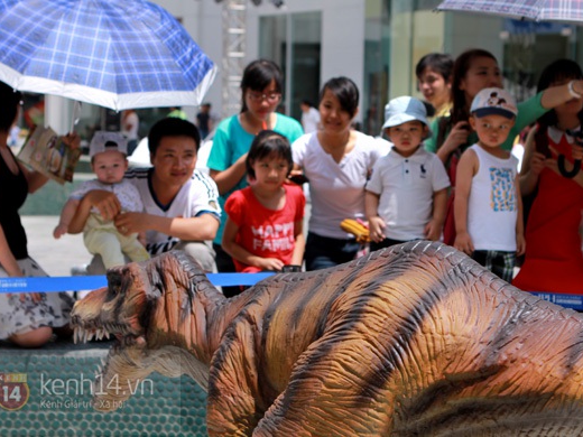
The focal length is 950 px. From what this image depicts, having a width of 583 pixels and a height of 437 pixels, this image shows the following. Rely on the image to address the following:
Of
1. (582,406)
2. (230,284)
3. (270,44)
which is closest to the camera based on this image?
(582,406)

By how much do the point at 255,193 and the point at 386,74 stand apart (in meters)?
11.0

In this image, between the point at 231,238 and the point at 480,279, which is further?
the point at 231,238

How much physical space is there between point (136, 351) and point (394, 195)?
6.61 ft

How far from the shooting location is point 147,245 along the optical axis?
5.11m

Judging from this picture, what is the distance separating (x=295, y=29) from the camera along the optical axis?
2480 centimetres

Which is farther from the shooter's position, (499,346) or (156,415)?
(156,415)

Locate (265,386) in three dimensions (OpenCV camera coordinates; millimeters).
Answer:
(-83, 528, 2989)

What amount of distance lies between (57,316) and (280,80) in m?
1.85

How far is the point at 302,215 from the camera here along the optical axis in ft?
17.1

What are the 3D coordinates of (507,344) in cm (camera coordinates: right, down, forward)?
(56, 33, 245)

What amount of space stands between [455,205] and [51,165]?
7.19 feet

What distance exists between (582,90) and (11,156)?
3.00 m

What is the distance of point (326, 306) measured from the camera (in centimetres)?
277

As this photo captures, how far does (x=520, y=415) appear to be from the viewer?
2.43 m

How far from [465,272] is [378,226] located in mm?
2324

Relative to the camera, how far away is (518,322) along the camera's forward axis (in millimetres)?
2501

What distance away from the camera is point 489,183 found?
15.6ft

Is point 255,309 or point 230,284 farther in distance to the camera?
point 230,284

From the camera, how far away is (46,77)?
4694 mm

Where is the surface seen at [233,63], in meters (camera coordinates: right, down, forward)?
(-1.45, -3.89, 23.77)

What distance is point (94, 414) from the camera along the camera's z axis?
194 inches

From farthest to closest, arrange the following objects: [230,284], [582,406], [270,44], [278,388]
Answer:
1. [270,44]
2. [230,284]
3. [278,388]
4. [582,406]
